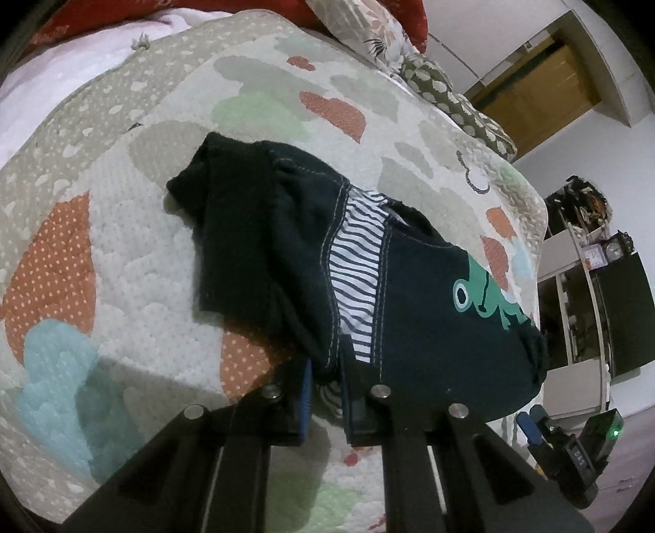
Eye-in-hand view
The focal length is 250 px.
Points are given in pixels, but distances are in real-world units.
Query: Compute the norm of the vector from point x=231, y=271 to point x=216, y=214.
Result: 3.1 cm.
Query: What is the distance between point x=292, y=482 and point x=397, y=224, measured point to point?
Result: 18.4 cm.
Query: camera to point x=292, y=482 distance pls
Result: 10.4 cm.
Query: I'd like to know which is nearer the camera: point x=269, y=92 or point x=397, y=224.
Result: Point x=397, y=224.
